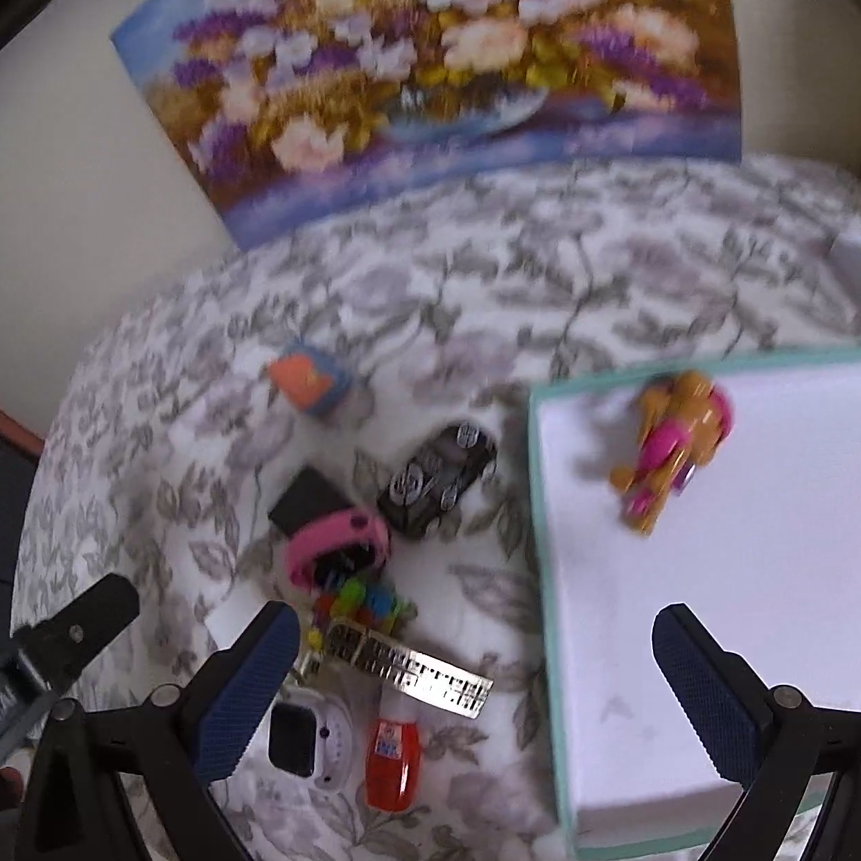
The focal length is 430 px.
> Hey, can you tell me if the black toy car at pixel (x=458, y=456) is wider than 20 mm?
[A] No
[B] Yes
B
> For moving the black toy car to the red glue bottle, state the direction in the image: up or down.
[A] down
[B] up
A
